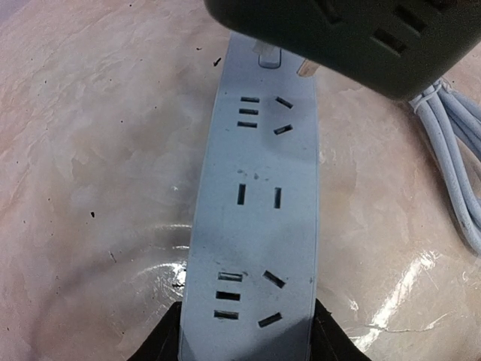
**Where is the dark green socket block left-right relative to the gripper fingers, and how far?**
right: 1.1 in

